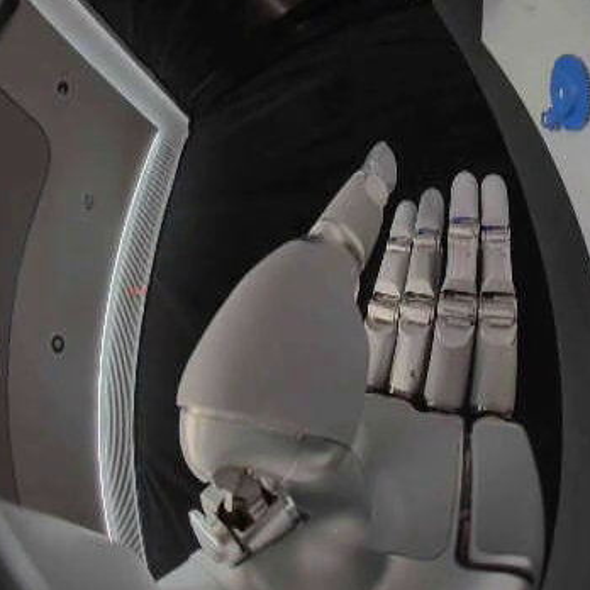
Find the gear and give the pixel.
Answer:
[568,94]

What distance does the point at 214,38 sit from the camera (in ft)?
3.356

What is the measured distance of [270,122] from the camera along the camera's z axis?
3.313 feet

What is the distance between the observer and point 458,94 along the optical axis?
21.77 inches

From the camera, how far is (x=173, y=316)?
109.5cm

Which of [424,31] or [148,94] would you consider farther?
[148,94]

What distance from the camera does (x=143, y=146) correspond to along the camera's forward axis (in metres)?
1.242

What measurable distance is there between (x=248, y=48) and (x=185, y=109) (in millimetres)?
706

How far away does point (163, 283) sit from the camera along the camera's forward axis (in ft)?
3.898

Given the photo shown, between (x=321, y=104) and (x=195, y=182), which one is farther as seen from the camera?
(x=195, y=182)

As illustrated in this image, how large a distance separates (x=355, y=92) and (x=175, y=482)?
162.2 centimetres

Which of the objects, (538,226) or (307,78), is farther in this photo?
(307,78)

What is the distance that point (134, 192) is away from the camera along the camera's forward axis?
120.5cm

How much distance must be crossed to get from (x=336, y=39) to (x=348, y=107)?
0.486 meters

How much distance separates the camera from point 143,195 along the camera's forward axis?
124.2 cm

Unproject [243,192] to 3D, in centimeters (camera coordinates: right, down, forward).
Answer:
(-24.1, -36.1, 99.4)

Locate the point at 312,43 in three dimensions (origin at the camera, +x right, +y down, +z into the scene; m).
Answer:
(0.050, -1.135, 0.997)

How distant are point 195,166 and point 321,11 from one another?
3.292 ft
